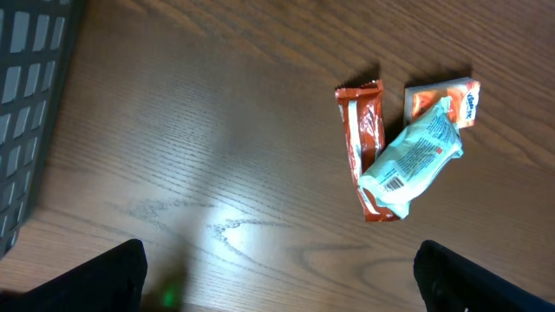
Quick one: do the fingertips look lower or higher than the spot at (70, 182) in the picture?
Lower
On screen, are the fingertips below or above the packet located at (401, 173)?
Below
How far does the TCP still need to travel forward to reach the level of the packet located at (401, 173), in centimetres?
18.2 centimetres
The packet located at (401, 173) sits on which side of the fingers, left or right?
Right
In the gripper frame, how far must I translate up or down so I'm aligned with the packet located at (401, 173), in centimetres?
Down: 7.1 centimetres
